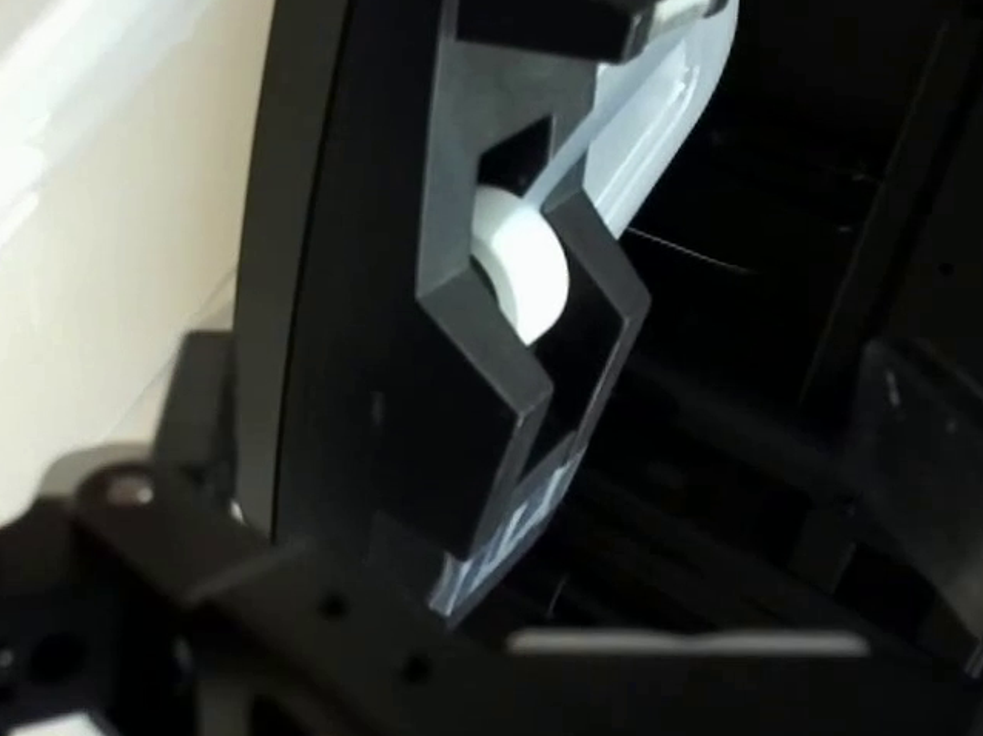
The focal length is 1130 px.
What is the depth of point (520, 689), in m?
0.079
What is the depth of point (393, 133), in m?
0.198
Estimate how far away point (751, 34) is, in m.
0.716
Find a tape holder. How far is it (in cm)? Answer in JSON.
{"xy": [342, 267], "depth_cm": 21.5}
